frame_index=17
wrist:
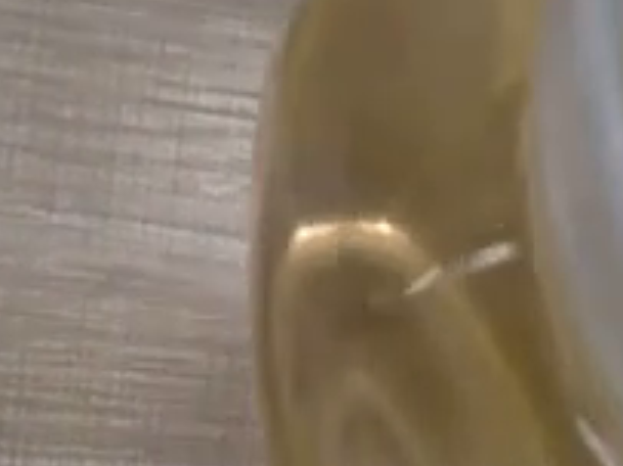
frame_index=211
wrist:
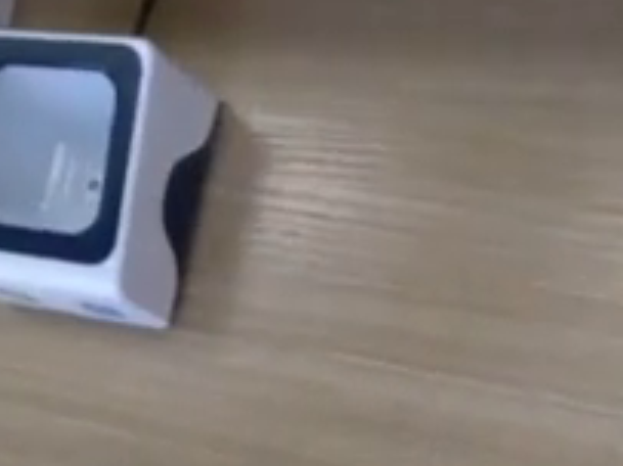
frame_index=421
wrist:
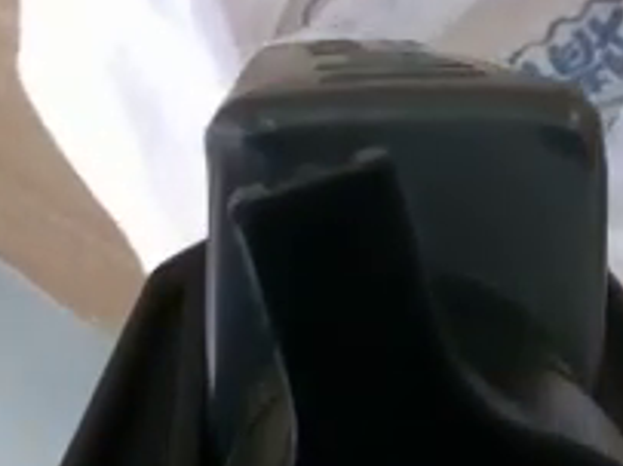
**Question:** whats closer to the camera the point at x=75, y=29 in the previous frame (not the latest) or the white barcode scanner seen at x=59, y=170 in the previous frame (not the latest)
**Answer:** the white barcode scanner seen at x=59, y=170 in the previous frame (not the latest)

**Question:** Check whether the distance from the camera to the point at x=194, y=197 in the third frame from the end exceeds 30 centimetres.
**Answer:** no

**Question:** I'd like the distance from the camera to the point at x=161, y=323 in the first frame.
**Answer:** 19.2 centimetres

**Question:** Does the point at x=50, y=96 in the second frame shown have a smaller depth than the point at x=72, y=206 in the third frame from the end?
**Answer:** no

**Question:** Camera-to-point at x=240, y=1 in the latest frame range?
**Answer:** 32.3 centimetres

